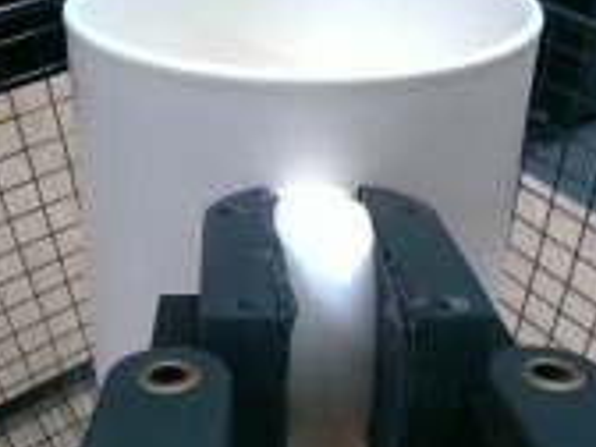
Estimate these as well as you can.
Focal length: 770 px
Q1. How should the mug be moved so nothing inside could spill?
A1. Keep it upright and move slowly.

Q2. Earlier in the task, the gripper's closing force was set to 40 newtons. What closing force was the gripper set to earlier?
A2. It was set to 40 newtons.

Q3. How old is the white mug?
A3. Can't tell from the photo.

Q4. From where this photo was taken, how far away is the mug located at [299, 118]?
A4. 91 mm

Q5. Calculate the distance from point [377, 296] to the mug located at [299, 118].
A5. 23 mm

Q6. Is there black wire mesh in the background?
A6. Yes, there is.

